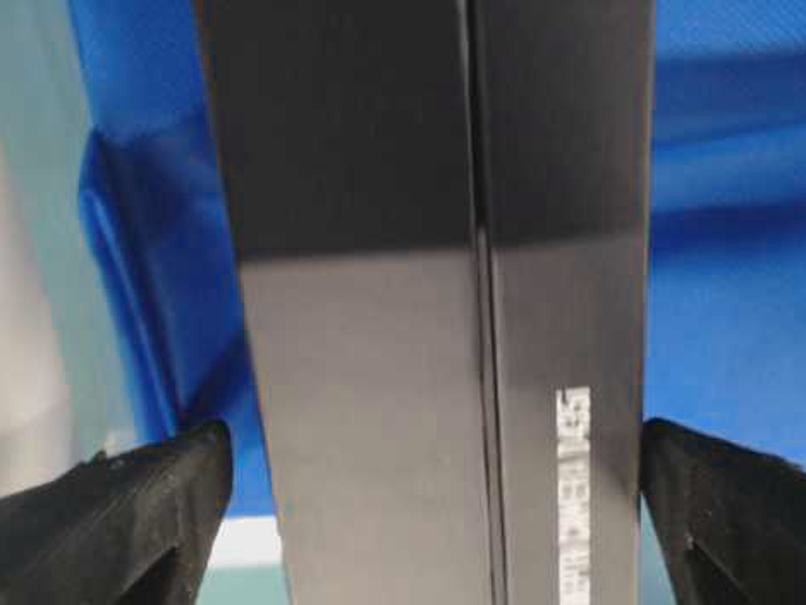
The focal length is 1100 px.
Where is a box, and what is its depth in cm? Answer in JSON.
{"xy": [437, 380], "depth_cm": 14.6}
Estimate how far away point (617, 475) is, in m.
0.155
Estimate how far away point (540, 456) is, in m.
0.153
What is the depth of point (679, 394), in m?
0.253
